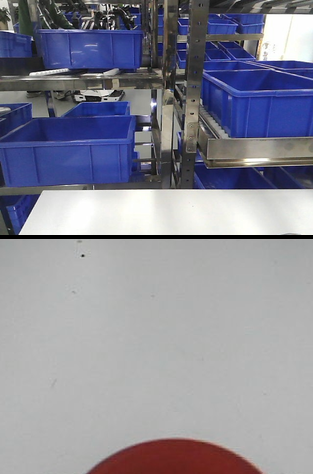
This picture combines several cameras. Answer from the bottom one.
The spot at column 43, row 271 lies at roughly 10.7 inches from the camera.
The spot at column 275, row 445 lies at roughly 6.8 inches from the camera.
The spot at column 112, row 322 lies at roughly 9.2 inches from the camera.
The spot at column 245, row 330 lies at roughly 8.6 inches from the camera.
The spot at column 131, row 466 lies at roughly 3.6 inches from the camera.
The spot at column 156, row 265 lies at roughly 10.4 inches from the camera.
